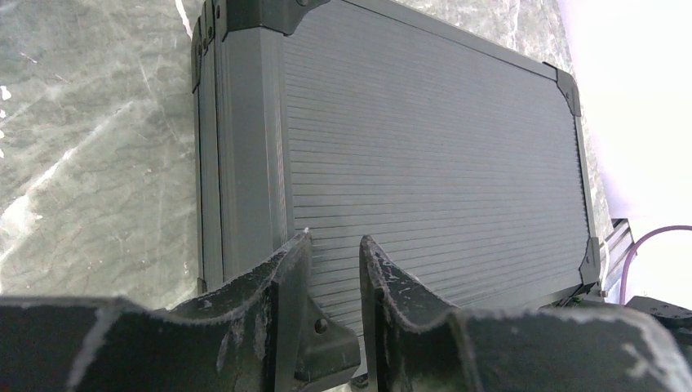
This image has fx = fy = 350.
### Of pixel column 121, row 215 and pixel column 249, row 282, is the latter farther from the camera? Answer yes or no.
no

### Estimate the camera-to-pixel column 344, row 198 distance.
~16.9 cm

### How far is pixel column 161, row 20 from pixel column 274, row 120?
~13.5 cm

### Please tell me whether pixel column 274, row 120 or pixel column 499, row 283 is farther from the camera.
pixel column 499, row 283

